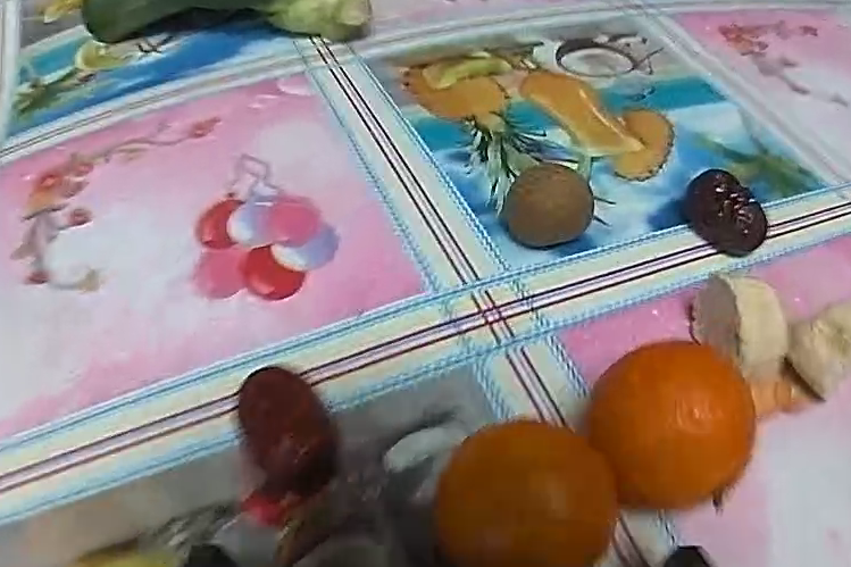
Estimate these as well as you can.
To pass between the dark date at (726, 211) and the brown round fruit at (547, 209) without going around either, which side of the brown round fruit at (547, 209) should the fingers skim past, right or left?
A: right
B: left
A: right
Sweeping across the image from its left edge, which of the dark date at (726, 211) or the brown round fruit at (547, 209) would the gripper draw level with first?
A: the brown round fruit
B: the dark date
A: the brown round fruit
